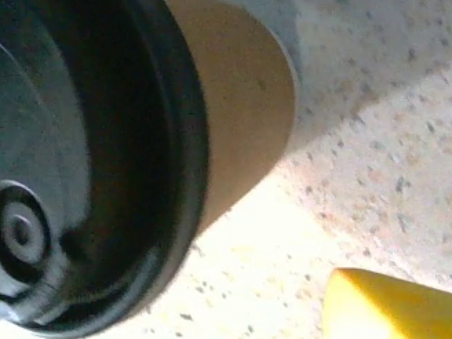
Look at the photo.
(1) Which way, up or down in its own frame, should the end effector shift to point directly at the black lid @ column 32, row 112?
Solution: up
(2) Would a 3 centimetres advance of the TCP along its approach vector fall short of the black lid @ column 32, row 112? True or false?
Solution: false
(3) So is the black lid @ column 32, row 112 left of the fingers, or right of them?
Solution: left
